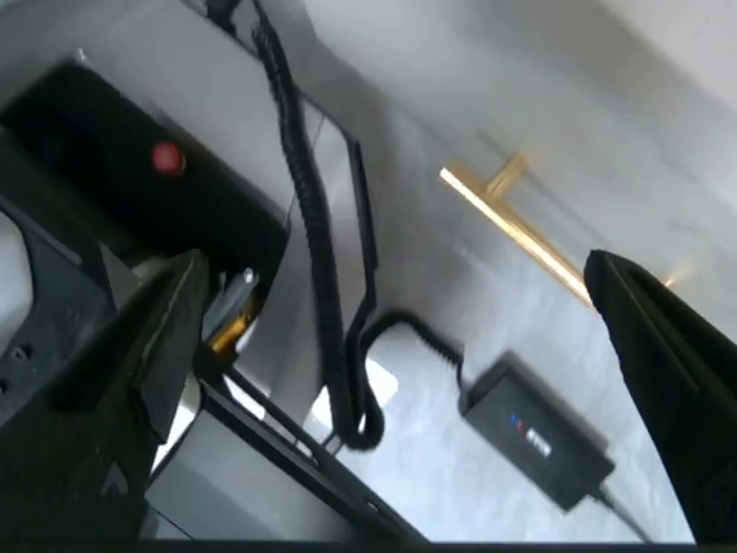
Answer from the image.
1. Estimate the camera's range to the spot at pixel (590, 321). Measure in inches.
28.2 in
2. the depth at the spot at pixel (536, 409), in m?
0.724 m
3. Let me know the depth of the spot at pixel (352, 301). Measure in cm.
52.7 cm
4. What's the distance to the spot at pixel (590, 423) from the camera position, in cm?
73.2 cm
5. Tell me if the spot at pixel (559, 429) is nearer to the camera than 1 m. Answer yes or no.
yes
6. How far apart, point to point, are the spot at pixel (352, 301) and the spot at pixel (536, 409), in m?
0.364 m
